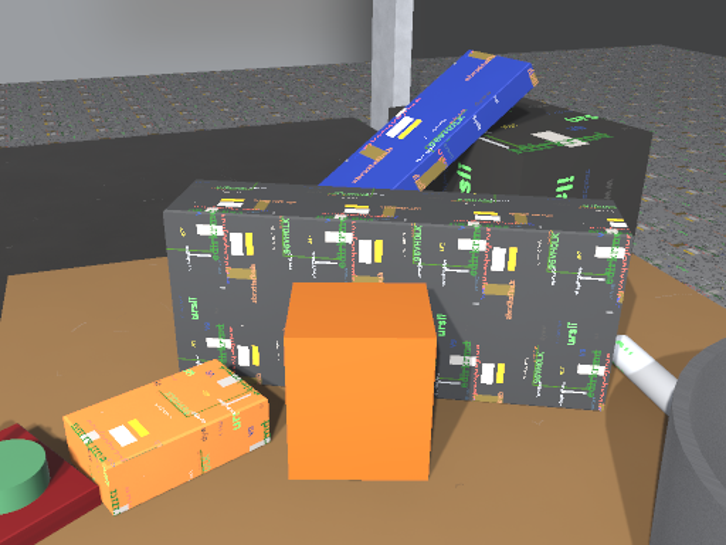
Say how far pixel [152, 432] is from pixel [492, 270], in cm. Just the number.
14
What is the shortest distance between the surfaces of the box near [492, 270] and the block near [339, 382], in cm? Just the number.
1
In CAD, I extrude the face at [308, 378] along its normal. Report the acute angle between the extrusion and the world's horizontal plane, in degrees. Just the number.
0
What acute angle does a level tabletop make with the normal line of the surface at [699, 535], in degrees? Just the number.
2
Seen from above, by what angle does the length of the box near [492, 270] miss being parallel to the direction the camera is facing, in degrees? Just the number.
84
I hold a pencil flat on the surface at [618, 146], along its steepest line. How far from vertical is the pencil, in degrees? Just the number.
1
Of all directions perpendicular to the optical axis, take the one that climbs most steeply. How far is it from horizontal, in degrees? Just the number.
65
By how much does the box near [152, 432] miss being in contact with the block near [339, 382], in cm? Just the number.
1
